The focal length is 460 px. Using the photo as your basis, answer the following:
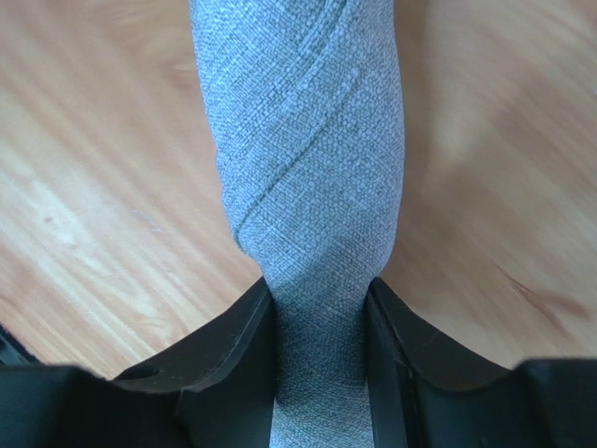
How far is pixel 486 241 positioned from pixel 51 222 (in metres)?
0.17

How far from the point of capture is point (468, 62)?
0.387 feet

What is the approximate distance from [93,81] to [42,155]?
44mm

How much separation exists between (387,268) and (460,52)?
6.7 cm

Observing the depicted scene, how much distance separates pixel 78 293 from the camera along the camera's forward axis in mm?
208

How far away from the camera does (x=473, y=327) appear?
142 mm

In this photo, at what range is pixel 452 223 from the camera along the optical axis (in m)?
0.13

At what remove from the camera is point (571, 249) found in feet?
0.40

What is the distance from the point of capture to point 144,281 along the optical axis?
0.19 meters

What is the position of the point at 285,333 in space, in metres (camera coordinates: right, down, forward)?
(-0.003, 0.029, 0.122)

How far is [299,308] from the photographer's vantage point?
0.12 m

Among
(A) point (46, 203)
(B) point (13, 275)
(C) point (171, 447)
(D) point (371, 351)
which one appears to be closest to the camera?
(C) point (171, 447)

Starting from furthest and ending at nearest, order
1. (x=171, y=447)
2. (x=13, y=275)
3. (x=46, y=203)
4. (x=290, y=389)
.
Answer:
(x=13, y=275) → (x=46, y=203) → (x=290, y=389) → (x=171, y=447)

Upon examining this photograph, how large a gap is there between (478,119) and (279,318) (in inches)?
2.97

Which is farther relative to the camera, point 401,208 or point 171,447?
point 401,208

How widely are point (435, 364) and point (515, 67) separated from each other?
8.1 cm

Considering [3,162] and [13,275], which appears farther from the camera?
[13,275]

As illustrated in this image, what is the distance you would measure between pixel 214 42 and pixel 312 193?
4.1 centimetres

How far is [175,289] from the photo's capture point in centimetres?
18.5

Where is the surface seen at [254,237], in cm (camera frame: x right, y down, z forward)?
(-1.1, 0.3, 11.8)

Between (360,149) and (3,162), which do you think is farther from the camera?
(3,162)

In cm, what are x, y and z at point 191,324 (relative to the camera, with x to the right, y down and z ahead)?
(-4.3, 4.1, 18.8)

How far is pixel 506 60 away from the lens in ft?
0.38
